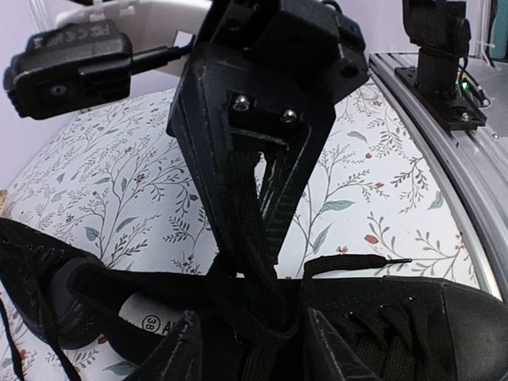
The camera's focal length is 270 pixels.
Compared with the flowered table cover seen at (108, 188), the shoe seen at (37, 262) is, in distance from the camera, closer.
In image terms, the vertical direction the shoe seen at (37, 262) must move to reach the flowered table cover seen at (108, 188) is up.
Compared with the shoe seen at (37, 262), the jaws are further to the right in the image.
The gripper is, relative to the flowered table cover seen at (108, 188) in this image, on the right.
